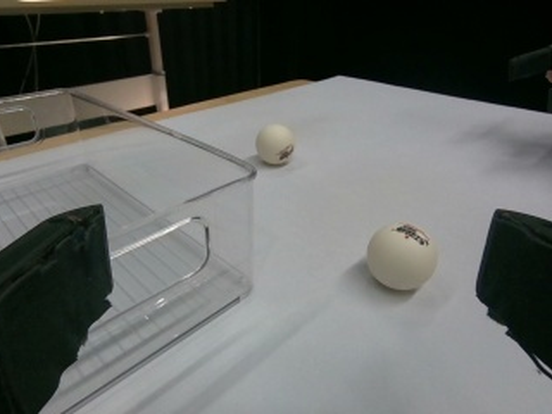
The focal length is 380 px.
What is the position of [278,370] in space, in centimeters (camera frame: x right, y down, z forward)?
(0.1, 7.9, 18.2)

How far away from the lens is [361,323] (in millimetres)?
210

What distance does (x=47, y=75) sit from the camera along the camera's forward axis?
5.586 feet

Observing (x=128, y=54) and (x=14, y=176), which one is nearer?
(x=14, y=176)

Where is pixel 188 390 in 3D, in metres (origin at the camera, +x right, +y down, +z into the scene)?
(-0.040, 0.085, 0.170)

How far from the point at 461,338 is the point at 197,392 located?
14.0cm

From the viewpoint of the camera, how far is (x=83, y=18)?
179.1cm

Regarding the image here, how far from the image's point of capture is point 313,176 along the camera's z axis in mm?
366

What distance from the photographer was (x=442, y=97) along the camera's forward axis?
63.7 centimetres

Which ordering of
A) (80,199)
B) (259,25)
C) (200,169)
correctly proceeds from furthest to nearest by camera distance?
1. (259,25)
2. (80,199)
3. (200,169)

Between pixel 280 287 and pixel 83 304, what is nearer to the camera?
pixel 83 304

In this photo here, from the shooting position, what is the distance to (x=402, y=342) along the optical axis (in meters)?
0.20

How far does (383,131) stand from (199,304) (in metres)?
0.36

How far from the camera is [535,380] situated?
0.18 metres

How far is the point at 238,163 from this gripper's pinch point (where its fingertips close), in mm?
94

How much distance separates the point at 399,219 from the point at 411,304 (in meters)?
0.10

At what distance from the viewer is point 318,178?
36.2cm

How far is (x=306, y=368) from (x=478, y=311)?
111 millimetres

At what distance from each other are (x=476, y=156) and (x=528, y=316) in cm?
39.2

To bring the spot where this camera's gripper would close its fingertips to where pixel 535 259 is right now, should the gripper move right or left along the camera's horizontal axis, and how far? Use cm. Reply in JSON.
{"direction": "right", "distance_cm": 4.7}

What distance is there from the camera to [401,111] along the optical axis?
56.2 cm

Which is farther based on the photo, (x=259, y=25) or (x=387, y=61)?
(x=259, y=25)

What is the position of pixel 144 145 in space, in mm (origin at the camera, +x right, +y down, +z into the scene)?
(-97, -45, 271)

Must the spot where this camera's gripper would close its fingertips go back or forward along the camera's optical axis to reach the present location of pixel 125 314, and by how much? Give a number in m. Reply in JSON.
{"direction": "forward", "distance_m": 0.057}

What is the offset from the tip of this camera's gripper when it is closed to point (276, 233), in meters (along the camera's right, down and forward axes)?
(-0.004, 0.012, 0.166)

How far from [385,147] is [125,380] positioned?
361 millimetres

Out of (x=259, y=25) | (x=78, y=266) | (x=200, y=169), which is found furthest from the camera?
(x=259, y=25)
